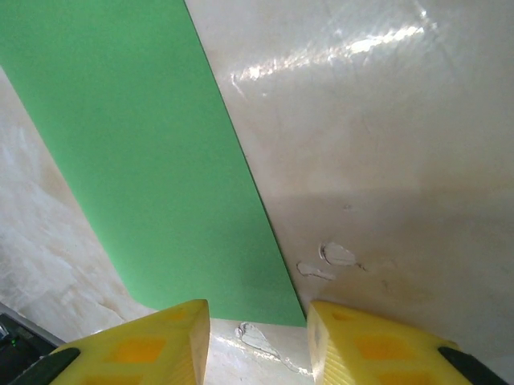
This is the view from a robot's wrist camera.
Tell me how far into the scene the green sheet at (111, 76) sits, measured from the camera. 9.2 cm.
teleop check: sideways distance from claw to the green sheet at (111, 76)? Left by 4.4 cm.
